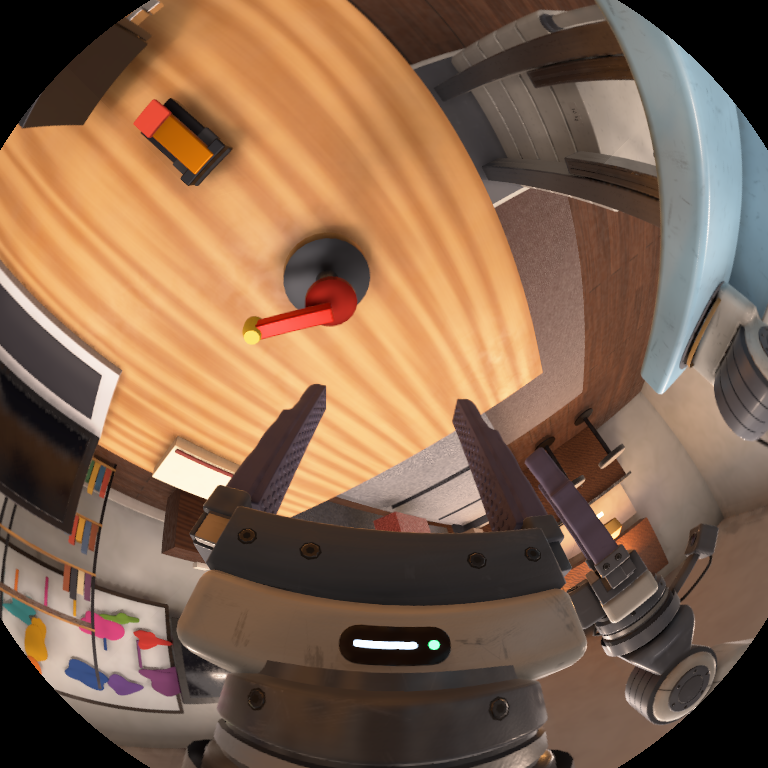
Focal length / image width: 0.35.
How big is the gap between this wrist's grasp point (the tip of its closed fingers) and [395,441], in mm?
419

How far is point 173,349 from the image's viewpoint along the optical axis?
0.298 meters

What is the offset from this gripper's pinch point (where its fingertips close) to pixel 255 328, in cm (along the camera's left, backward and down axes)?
(11.1, -3.8, -5.9)

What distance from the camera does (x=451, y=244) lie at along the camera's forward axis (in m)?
0.304

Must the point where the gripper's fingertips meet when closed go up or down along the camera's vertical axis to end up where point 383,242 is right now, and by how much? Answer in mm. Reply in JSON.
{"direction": "up", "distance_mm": 177}

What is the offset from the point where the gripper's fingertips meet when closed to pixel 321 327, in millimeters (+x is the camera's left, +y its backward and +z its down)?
(87, -178, -87)

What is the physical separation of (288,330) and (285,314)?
14 mm

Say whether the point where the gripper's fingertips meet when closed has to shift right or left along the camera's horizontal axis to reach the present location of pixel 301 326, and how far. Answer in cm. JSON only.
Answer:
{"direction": "left", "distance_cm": 7.4}

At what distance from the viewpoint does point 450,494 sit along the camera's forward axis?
5.129 ft

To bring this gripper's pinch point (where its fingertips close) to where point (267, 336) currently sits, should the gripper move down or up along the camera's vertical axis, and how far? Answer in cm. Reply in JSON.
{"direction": "up", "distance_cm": 5.3}

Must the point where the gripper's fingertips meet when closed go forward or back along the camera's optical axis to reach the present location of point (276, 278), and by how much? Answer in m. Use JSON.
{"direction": "forward", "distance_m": 0.116}

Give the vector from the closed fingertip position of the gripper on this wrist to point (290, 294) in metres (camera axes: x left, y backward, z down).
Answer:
(0.107, -0.107, -0.111)

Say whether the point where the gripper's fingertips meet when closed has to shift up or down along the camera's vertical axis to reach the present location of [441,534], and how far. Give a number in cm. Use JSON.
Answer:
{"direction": "down", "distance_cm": 2.4}

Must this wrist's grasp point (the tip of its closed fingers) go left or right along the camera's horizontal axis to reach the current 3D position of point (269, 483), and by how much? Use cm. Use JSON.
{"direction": "left", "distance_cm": 4.3}

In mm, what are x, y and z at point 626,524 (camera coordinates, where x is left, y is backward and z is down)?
(-3443, -2367, 1995)

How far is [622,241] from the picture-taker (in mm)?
1129

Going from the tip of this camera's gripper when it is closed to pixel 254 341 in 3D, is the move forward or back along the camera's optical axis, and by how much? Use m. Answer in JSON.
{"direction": "forward", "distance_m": 0.042}

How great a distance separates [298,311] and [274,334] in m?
0.029

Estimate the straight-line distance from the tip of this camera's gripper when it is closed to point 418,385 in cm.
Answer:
30.5

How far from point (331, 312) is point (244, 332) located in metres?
0.076
